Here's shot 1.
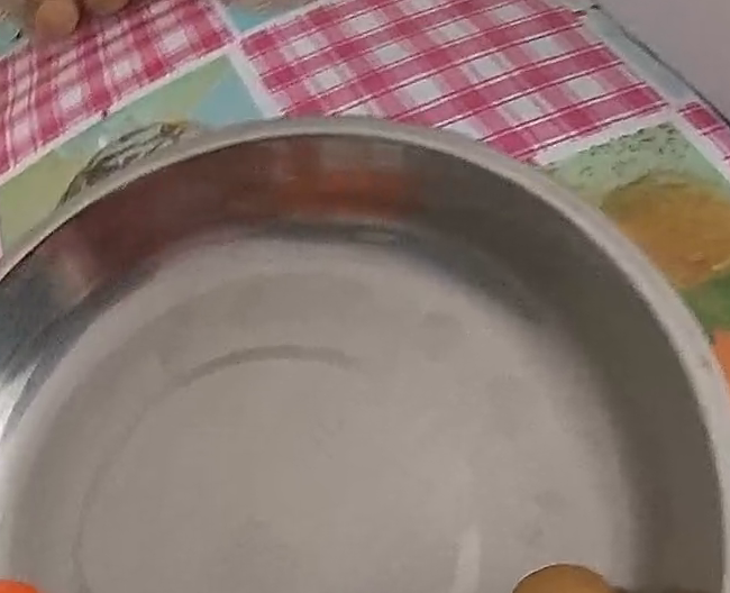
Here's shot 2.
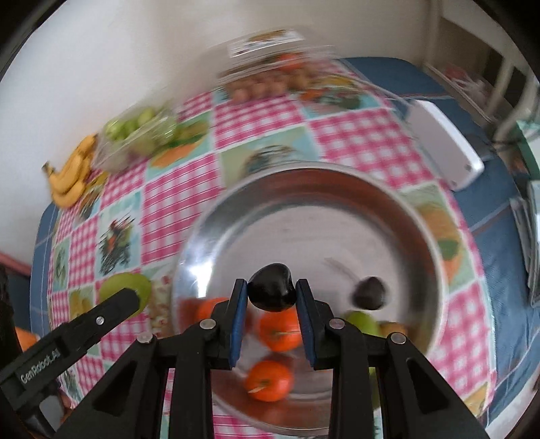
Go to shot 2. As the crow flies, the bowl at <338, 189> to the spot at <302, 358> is 15 cm.
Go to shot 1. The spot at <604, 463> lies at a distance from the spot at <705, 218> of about 9 cm.
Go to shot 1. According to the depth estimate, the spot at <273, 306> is 20 cm from the camera.
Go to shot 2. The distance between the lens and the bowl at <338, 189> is 18 cm.
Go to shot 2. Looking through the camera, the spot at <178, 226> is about 22 cm away.
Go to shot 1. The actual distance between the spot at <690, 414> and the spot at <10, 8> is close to 34 cm.
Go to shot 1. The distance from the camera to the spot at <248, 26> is 28 cm.
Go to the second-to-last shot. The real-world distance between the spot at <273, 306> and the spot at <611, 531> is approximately 11 cm.
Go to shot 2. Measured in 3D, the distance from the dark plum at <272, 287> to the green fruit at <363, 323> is 8 cm.
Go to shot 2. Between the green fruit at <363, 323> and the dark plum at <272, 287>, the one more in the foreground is the dark plum.
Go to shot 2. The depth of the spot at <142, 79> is 26 cm.
